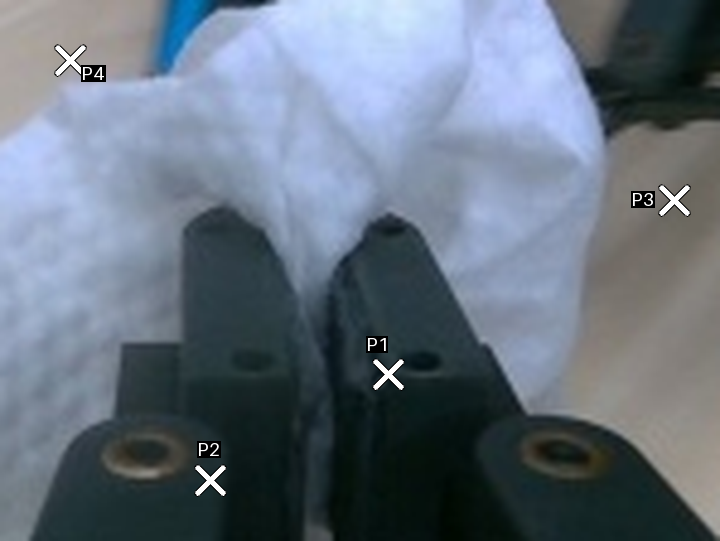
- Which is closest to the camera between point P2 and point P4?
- point P2
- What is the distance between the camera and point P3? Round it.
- 0.24 m
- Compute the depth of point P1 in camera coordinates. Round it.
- 0.07 m
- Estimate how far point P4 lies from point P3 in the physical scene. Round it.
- 0.13 m
